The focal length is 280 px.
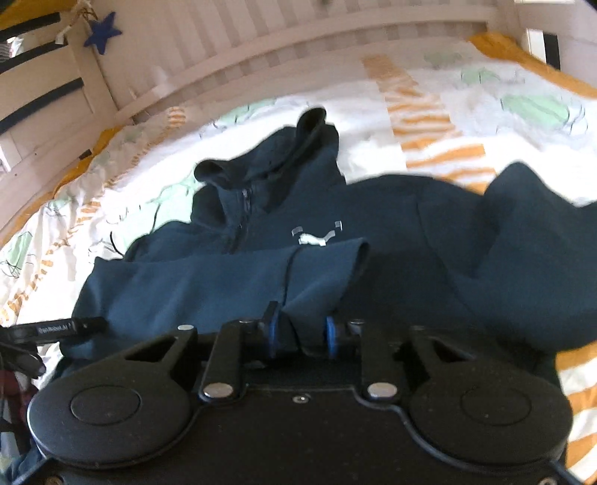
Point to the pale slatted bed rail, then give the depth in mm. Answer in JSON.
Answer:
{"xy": [262, 47], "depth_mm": 898}

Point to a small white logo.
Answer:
[311,238]

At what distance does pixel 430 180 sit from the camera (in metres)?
0.234

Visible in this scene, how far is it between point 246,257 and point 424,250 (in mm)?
135

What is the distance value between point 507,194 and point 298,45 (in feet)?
3.507

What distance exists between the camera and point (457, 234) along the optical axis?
0.179 meters

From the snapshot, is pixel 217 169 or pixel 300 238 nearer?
pixel 300 238

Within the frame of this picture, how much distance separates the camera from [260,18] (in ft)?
2.744

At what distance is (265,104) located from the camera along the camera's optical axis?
2.315ft

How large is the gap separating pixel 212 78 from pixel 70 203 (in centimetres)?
78.5

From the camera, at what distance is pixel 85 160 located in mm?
939

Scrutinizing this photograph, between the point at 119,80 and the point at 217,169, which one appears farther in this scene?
the point at 119,80

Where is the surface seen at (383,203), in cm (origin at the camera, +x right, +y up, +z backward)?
(7.0, 3.5, -23.2)

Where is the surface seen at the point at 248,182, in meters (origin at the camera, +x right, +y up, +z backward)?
(-0.069, 0.079, -0.347)

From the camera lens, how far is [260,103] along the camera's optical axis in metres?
0.728

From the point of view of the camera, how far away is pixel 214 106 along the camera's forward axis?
97.7 centimetres

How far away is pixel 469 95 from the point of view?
0.373 meters

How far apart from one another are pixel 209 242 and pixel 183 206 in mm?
144

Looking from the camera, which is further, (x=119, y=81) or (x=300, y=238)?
(x=119, y=81)
